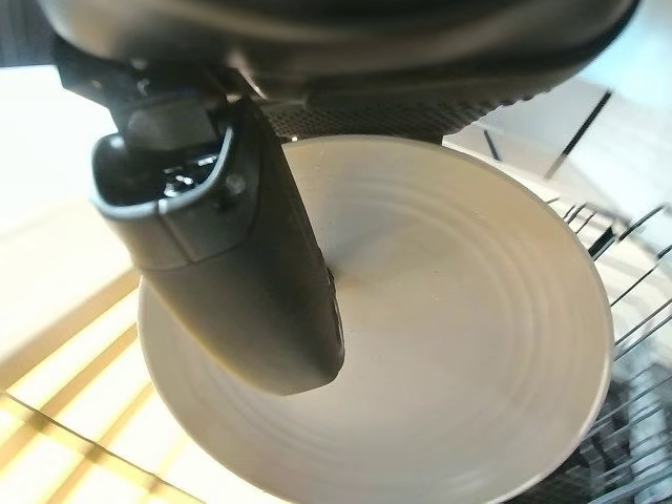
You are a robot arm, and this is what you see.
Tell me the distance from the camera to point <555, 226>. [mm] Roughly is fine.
109

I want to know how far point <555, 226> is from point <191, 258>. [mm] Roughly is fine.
115

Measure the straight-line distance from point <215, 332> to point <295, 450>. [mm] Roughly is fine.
127

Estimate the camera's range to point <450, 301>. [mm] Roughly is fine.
133

